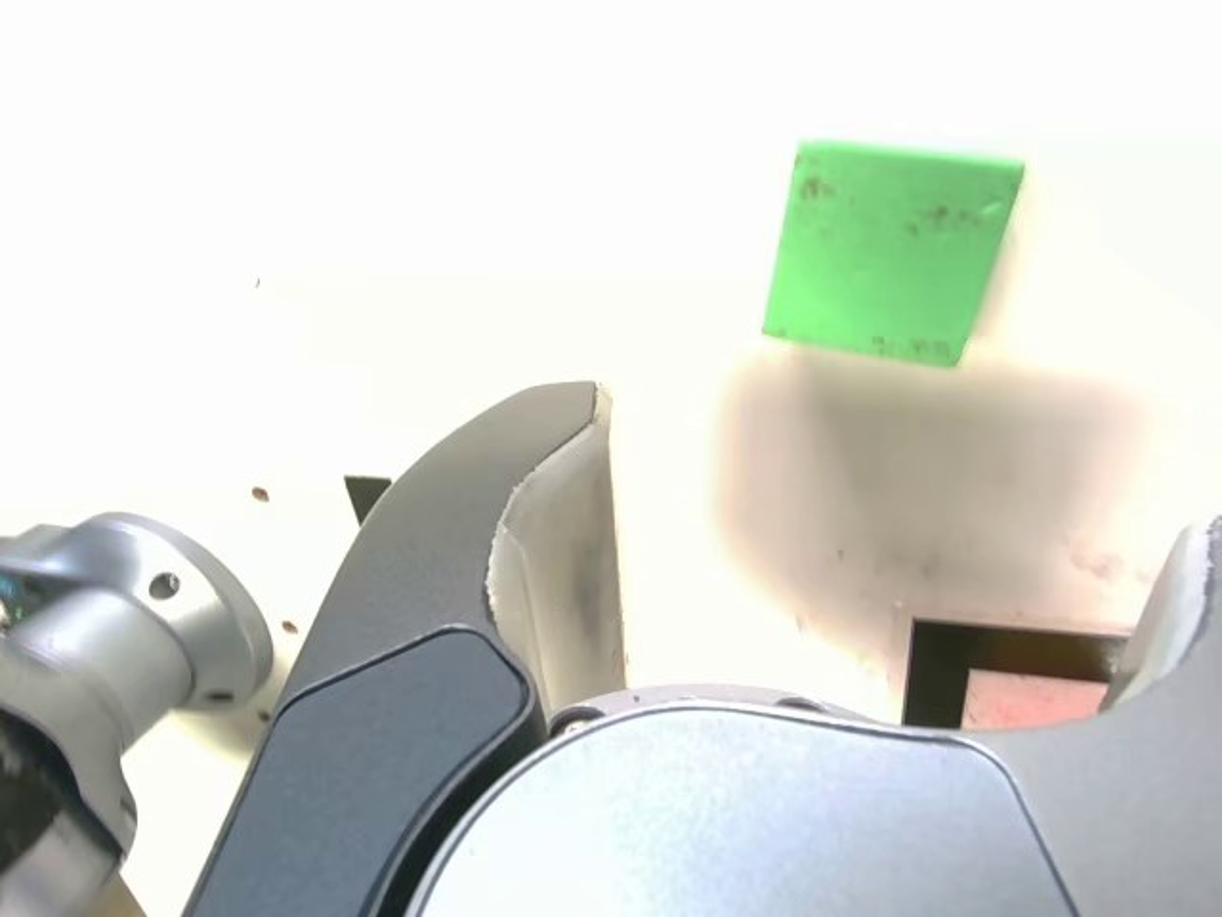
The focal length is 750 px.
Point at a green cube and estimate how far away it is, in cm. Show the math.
Position in the image: (892, 234)
Opposite edges: (784, 228), (992, 267)
Span in pixels = √((992 − 784)² + (267 − 228)²) = 212 px
Physical span ≈ 3.9 cm
Distance = focal length × physical span / span in pixels = 750 × 3.9 / 212 = 13.8 cm
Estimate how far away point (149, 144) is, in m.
0.224
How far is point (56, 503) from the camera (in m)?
0.322
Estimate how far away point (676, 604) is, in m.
0.249
